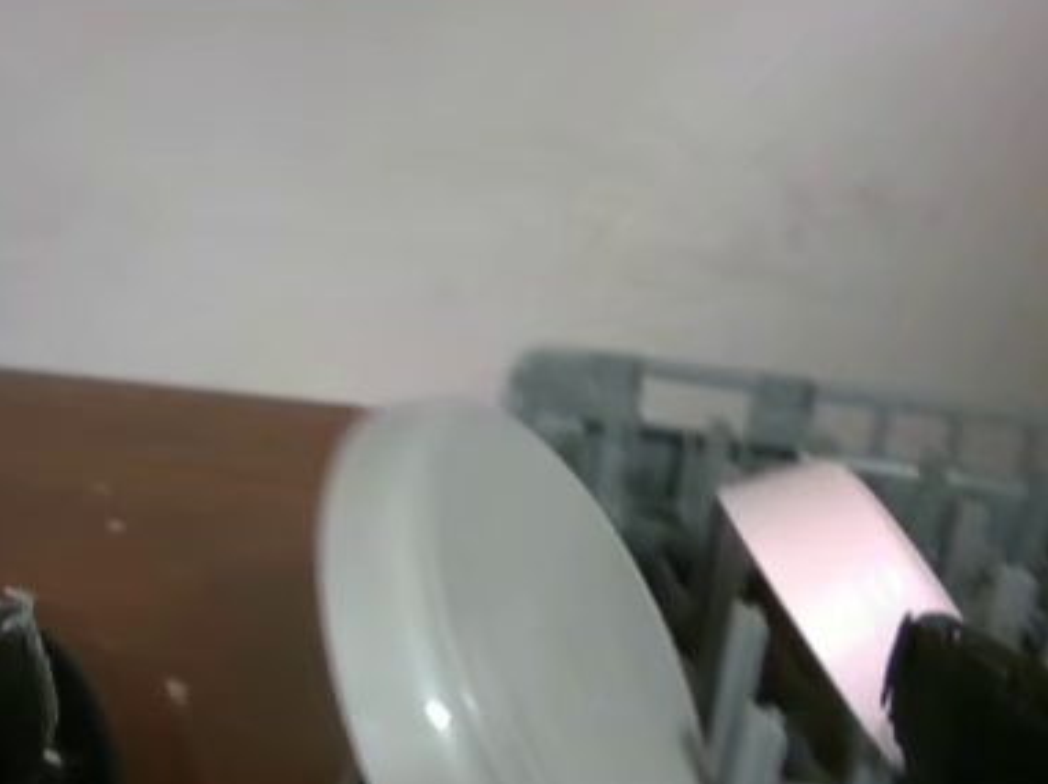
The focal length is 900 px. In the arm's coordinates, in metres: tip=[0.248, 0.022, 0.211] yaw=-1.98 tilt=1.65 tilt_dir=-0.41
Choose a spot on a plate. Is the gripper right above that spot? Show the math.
Plate: pixel (479, 634)
Going straight down, the gripper lands: below the image
Gap right in the image ≈ 0.007 m
Gap up in the image ≈ 0.102 m
Image right, in the arm's axes = (cos(yaw), sin(yaw)) = (cos(-1.98), sin(-1.98)) = (-0.398, -0.917)
Image up, in the arm's axes = (-sin(yaw), cos(yaw)) = (0.917, -0.398)
Move = gap right × image right + gap up × image up = 0.007 × (-0.398, -0.917) + 0.102 × (0.917, -0.398) = (0.091, -0.047) m
Target = tip + move = (0.248, 0.022) + (0.091, -0.047) = (0.339, -0.025) m
Length of the move = √(0.091² + (-0.047)²) = 0.102 m
Lined up (within 0.02 m)? 0.102 ≥ 0.02, so no
